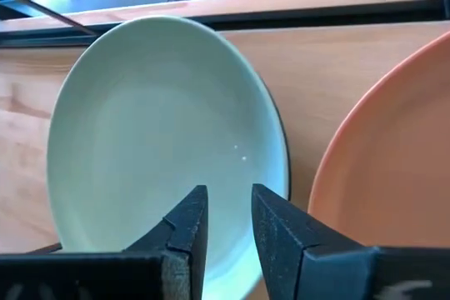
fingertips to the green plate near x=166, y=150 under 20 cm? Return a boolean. True
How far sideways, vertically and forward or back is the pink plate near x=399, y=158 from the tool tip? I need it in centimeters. 8.4 to the right, then 0.7 up, then 2.5 forward
